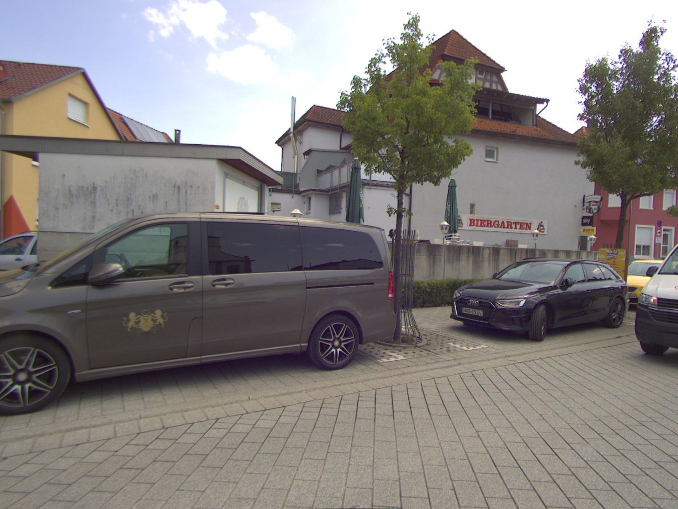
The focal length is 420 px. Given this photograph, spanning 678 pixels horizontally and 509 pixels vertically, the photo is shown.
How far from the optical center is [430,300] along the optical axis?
11453 mm

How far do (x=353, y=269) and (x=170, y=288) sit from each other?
2.21 metres

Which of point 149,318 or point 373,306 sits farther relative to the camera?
point 373,306

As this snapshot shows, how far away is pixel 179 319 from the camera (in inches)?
176

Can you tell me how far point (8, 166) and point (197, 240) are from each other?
19.8 m

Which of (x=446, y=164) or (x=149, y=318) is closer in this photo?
(x=149, y=318)

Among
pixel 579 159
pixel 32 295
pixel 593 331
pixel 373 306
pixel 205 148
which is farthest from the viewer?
pixel 579 159

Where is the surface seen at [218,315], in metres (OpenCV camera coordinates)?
(-1.34, 0.65, 4.69)

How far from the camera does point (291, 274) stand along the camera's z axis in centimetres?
507

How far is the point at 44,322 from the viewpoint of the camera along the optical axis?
3941mm

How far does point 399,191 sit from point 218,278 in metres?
3.45

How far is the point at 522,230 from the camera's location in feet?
74.1

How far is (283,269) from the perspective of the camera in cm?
501

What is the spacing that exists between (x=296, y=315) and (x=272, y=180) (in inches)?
327

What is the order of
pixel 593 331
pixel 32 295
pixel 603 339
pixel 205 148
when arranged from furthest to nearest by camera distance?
pixel 205 148, pixel 593 331, pixel 603 339, pixel 32 295

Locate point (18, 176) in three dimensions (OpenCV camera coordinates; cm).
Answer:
(-1449, -338, 1961)

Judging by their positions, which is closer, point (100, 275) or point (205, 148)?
point (100, 275)

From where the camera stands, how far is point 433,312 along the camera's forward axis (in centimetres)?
970

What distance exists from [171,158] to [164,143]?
1.03 ft

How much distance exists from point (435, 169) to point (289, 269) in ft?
10.0

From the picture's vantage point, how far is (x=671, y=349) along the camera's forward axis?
21.3ft

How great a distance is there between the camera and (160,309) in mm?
4371

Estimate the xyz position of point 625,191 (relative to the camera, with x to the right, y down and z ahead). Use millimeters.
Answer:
(6591, -1397, 9315)
